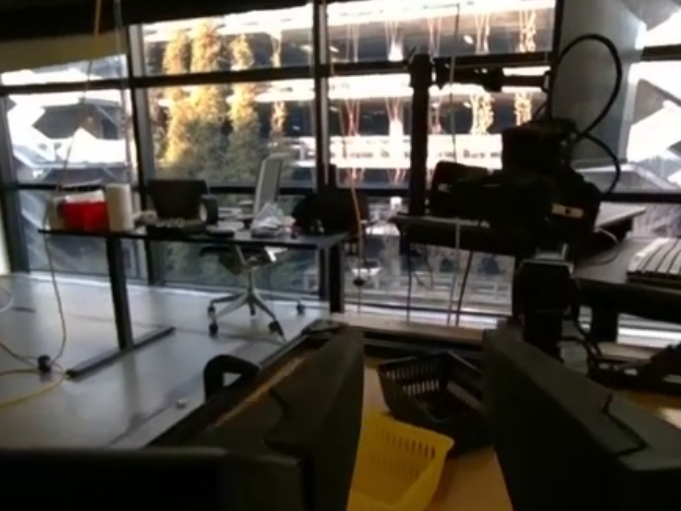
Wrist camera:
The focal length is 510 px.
Q1. Depth to pixel (581, 308), please. Measure in m. Round it. Just the number.
A1. 0.9

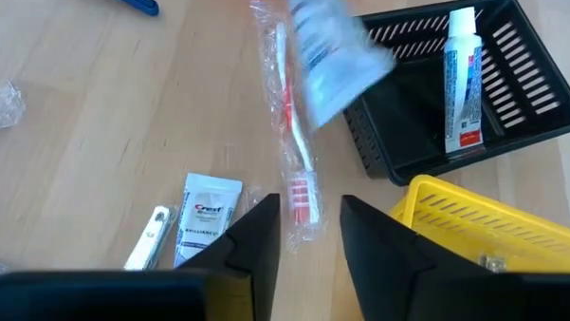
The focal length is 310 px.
Q2. Depth to pixel (148, 91), please. Measure in m. Round it. Just the number.
A2. 0.2

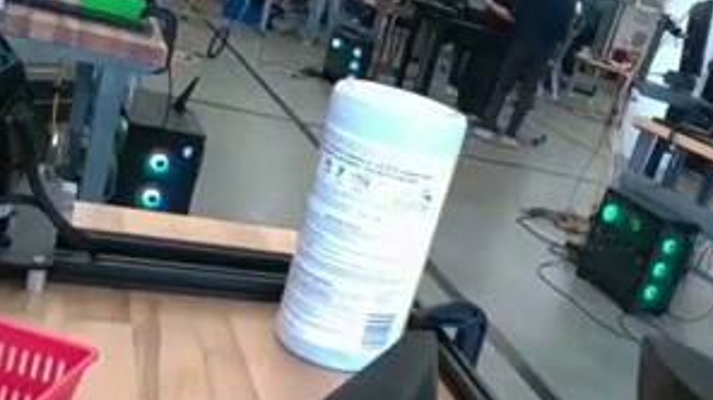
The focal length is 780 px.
Q3. Depth to pixel (502, 160), please. Measure in m. Round it. Just the number.
A3. 5.2

